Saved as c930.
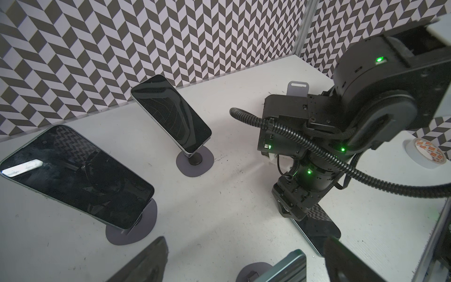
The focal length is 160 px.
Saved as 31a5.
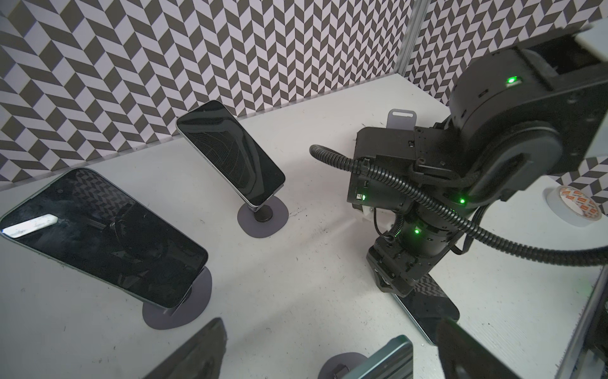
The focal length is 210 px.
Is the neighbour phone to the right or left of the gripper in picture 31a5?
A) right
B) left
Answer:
A)
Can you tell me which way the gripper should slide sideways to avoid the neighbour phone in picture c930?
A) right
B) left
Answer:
B)
